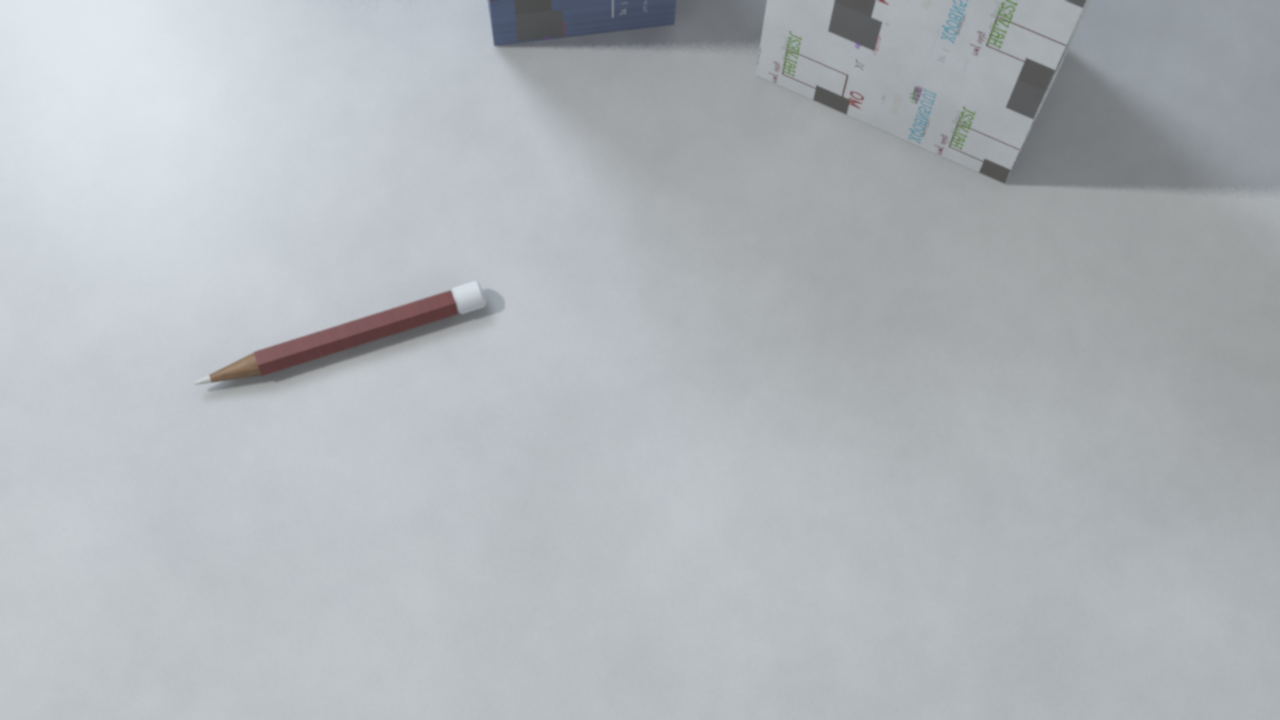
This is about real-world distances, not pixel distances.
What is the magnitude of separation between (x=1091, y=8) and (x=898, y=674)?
0.265 meters

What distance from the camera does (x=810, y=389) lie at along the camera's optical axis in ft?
1.957

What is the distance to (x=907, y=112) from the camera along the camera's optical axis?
2.027ft

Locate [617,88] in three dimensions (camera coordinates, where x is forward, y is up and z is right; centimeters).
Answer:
(64.0, 9.8, -0.8)

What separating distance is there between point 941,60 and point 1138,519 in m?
0.164

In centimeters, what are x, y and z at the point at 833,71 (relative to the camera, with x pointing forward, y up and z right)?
(61.7, 10.1, 6.7)

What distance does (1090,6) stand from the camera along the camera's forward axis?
0.659 meters

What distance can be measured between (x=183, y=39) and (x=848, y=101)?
0.242 metres

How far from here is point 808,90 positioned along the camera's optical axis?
635mm

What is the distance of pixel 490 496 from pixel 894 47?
0.200 m

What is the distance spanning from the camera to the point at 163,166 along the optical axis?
62.4 cm

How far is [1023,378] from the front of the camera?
1.968 feet

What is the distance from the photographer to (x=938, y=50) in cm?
57.9

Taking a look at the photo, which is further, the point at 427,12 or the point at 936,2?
the point at 427,12

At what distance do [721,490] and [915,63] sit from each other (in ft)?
0.512

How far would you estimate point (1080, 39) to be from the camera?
2.142 feet

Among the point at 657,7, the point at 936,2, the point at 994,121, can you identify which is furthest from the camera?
the point at 657,7

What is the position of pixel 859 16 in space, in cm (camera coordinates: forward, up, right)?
(58.3, 11.3, 7.2)

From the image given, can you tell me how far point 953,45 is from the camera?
22.54 inches

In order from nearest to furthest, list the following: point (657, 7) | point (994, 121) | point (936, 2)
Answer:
1. point (936, 2)
2. point (994, 121)
3. point (657, 7)

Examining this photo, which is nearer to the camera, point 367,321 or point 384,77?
point 367,321

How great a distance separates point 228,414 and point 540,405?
0.103 m
